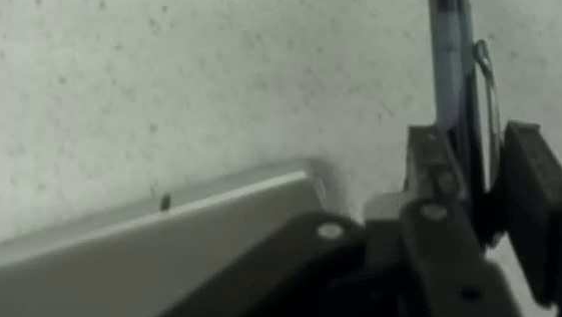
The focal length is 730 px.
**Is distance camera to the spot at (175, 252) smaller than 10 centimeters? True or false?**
false

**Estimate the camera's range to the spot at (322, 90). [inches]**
9.8 inches

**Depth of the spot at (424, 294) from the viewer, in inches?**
3.9 inches

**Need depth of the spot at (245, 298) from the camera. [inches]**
4.2 inches

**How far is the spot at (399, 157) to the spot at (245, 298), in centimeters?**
15.8 centimeters

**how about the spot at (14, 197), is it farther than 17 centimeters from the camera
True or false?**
true

